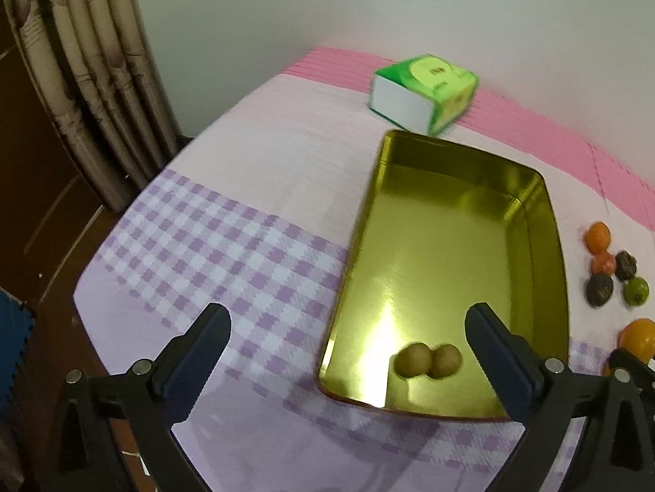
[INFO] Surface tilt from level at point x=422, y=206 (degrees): 0
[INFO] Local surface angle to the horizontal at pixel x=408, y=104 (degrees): 88
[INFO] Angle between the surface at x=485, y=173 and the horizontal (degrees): 89
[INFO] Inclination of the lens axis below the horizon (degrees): 61
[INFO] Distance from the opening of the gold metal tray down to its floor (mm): 43
